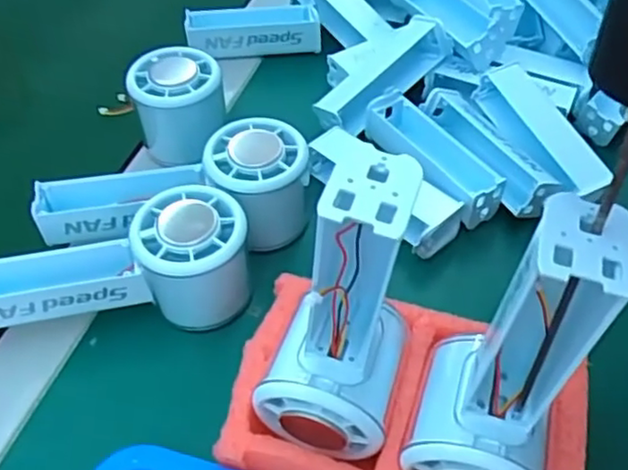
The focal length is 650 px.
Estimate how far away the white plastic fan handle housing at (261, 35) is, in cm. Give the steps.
Edge pixels: (185, 34), (320, 27)
Physical size ≈ 10.4 cm
Size in the image = √((320 − 185)² + (34 − 27)²) = 135 px
Distance = focal length × physical size / size in the image = 650 × 10.4 / 135 = 50.1 cm
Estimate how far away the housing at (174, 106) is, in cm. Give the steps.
Edge pixels: (174, 46), (173, 166)
Physical size ≈ 7.7 cm
Size in the image = √((174 − 173)² + (166 − 46)²) = 120 px
Distance = focal length × physical size / size in the image = 650 × 7.7 / 120 = 41.7 cm
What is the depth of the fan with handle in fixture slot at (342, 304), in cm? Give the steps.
Edge pixels: (379, 150), (313, 450)
Physical size ≈ 11.6 cm
Size in the image = √((379 − 313)² + (450 − 150)²) = 307 px
Distance = focal length × physical size / size in the image = 650 × 11.6 / 307 = 24.6 cm
